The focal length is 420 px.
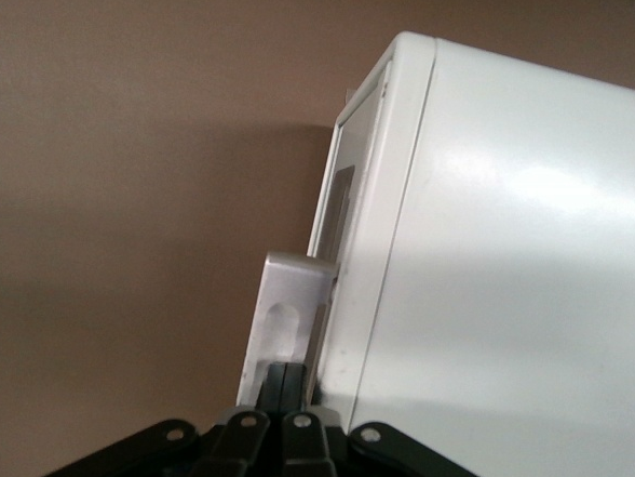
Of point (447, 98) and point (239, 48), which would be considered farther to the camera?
point (239, 48)

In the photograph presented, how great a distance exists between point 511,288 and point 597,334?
0.04m

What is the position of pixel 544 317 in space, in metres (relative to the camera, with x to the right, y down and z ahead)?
(0.080, 0.028, 0.145)

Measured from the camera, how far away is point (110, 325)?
337 mm

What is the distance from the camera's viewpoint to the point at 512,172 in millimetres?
138

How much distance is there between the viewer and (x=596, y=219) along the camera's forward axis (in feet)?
0.47

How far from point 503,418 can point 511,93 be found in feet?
0.37

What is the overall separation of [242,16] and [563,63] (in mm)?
267

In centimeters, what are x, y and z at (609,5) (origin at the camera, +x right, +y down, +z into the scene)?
(24.4, -19.4, 34.4)

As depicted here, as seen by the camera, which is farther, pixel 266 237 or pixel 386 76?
pixel 266 237

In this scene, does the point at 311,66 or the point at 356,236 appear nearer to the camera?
the point at 356,236

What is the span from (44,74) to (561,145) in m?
0.35

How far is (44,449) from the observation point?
1.131ft

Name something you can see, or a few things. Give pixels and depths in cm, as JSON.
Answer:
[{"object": "brushed silver handle", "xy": [287, 325], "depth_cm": 15.4}]

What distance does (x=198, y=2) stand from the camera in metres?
0.31

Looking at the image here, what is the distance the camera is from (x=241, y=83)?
0.32 metres

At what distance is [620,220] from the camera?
0.471 ft

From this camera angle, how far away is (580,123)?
0.14m
